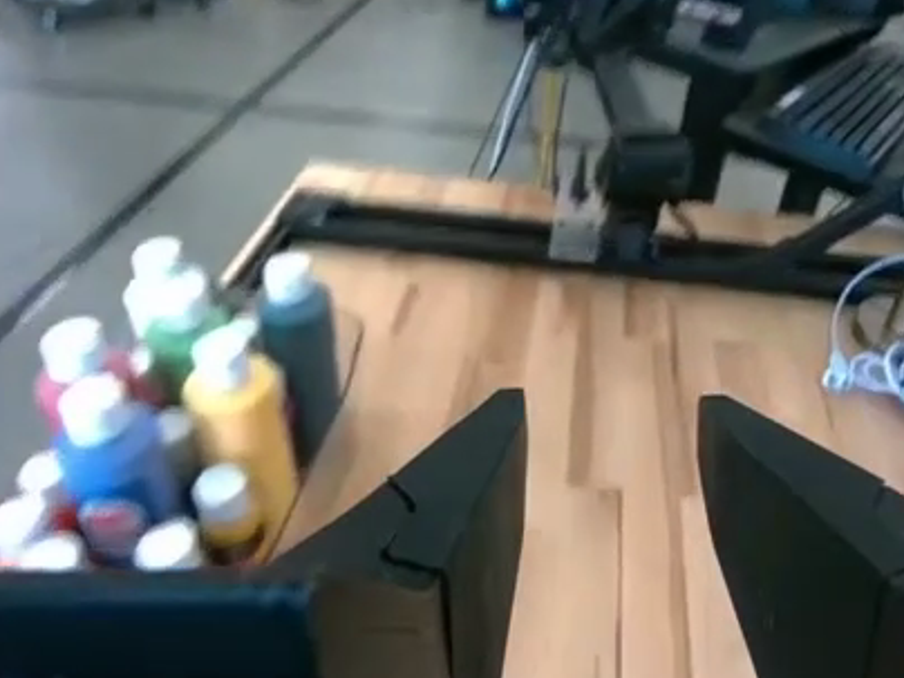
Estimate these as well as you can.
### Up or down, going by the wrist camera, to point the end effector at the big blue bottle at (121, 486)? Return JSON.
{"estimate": "down"}

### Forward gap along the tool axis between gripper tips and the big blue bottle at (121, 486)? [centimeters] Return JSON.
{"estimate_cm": 22}

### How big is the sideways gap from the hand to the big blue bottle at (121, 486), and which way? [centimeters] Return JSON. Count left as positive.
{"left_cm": 23}

